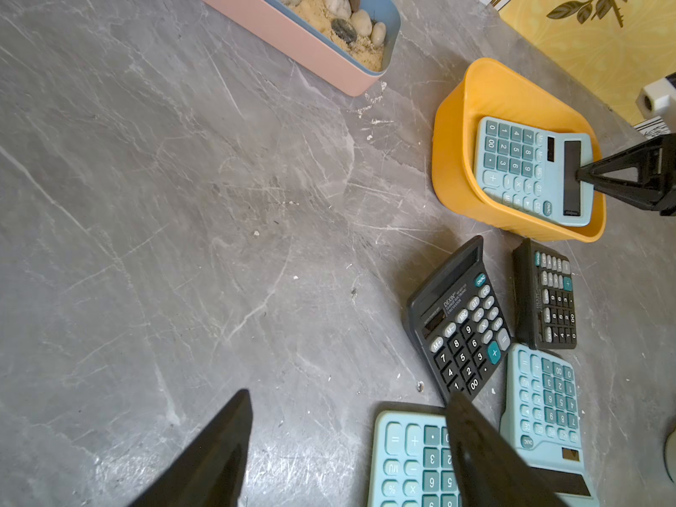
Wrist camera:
* **distance from fingertips to the loose blue calculator near <411, 456> (metres):** 0.216
* **L/R offset from the fingertips to the yellow-orange storage box near <451, 145> (metres; count right as positive):** +0.113
* **fingertips to the light-blue calculator near <521, 166> (metres; positive means right and down and forward):** (+0.229, -0.009, +0.308)
* **fingertip approach distance the yellow-orange storage box near <451, 145> (metres):** 0.251
* **wrist-cam vertical offset from the gripper's centerline to the yellow-orange storage box near <451, 145> (metres; count down as positive):** -0.041
